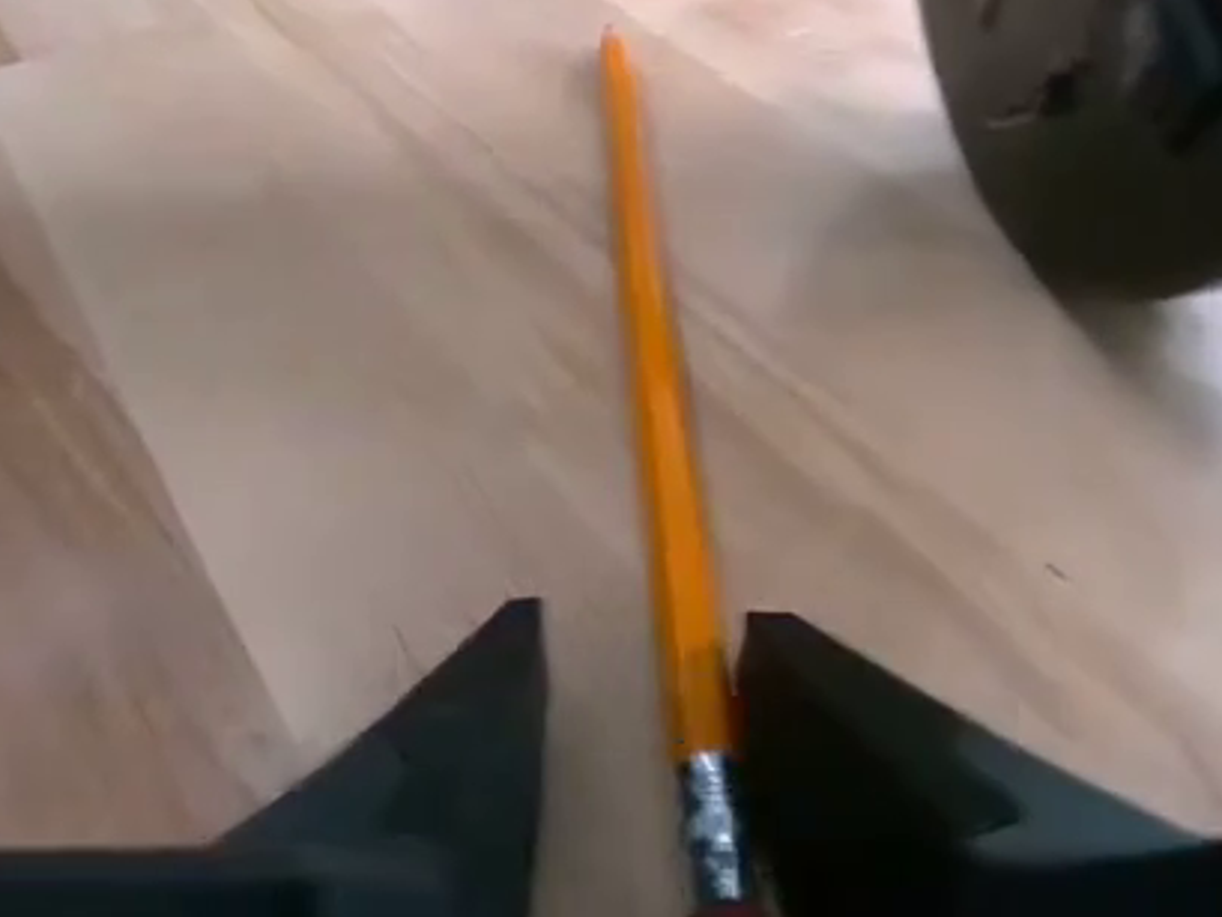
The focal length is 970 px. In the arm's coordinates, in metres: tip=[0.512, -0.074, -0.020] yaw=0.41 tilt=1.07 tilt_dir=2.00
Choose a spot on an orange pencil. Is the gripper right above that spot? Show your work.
Orange pencil: at (652, 380)
Spot straight below the gripper: (651, 634)
Gap right in the image ≈ 0.000 m
Gap up in the image ≈ 0.017 m
Image right, in the arm's axes = (cos(yaw), sin(yaw)) = (cos(0.41), sin(0.41)) = (0.917, 0.399)
Image up, in the arm's axes = (-sin(yaw), cos(yaw)) = (-0.399, 0.917)
Move = gap right × image right + gap up × image up = 0.000 × (0.917, 0.399) + 0.017 × (-0.399, 0.917) = (-0.007, 0.016) m
Goal = tip + move = (0.512, -0.074) + (-0.007, 0.016) = (0.505, -0.058) m
Length of the move = √((-0.007)² + 0.016²) = 0.017 m
Lined up (within 0.02 m)? 0.017 < 0.02, so yes
